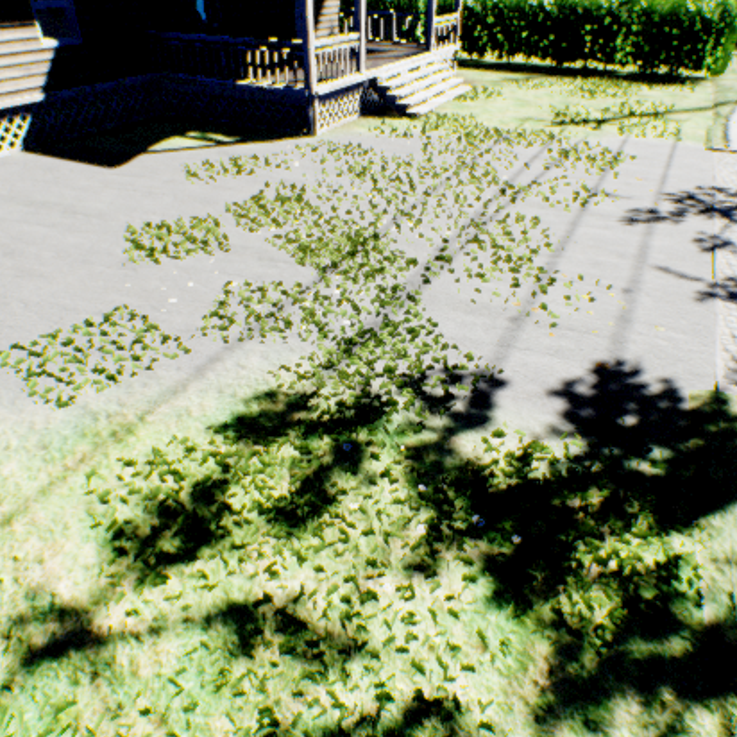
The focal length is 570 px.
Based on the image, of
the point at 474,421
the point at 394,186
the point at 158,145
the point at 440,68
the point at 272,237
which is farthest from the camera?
the point at 440,68

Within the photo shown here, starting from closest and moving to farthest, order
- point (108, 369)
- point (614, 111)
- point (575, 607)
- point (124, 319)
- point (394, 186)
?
point (575, 607) < point (108, 369) < point (124, 319) < point (394, 186) < point (614, 111)

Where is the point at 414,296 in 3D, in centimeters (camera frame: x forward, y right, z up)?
(716, 59, 94)

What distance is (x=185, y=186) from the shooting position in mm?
10757

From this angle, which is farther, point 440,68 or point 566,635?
point 440,68

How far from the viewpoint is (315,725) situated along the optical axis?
133 inches

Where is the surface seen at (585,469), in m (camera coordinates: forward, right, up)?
(4.91, 1.87, -0.85)

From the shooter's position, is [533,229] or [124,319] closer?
[124,319]

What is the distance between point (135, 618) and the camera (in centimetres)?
392

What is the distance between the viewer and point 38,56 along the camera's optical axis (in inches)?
482

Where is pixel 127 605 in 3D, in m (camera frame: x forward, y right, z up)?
(3.99, -1.60, -1.56)

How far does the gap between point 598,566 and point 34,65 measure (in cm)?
1444

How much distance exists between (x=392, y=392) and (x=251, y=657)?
276 cm

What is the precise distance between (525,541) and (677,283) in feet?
16.6

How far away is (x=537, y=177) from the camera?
11216 mm

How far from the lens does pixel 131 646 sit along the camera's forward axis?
148 inches

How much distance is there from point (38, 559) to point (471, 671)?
122 inches

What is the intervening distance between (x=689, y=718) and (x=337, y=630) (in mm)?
2118

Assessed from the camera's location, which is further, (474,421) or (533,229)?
(533,229)

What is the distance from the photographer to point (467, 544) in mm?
4311

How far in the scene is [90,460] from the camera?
16.6 feet

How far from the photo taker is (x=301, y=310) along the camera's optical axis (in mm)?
7067

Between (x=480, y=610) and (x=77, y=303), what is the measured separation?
19.7 ft
